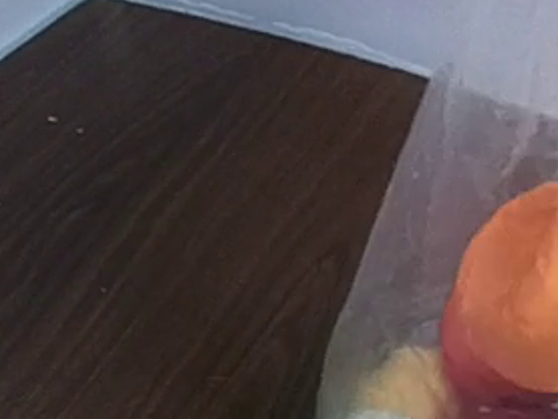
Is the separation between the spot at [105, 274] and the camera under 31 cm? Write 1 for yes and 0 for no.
0
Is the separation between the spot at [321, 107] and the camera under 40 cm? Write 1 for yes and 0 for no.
0
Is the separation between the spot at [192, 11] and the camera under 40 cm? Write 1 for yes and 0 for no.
0
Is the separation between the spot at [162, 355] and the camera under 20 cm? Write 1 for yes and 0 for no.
0
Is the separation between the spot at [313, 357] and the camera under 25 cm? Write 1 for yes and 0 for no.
0
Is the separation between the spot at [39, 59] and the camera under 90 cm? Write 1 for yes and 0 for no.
1
